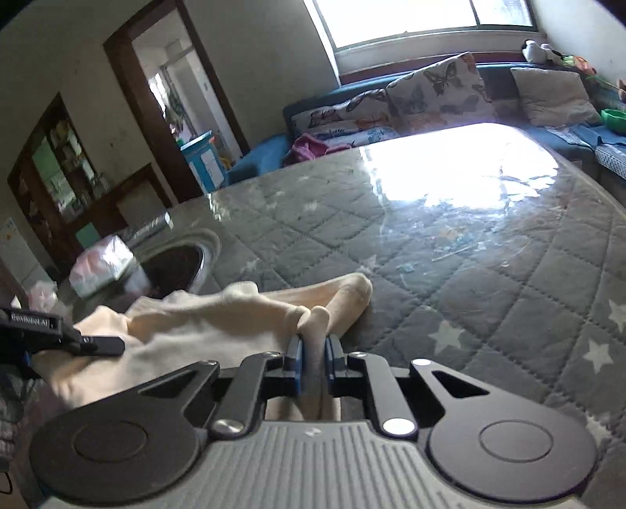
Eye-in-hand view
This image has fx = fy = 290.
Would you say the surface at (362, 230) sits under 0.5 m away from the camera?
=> yes
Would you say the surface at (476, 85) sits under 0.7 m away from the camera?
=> no
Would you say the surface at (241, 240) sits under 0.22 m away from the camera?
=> no
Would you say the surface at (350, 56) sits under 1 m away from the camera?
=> no
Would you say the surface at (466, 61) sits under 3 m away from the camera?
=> yes
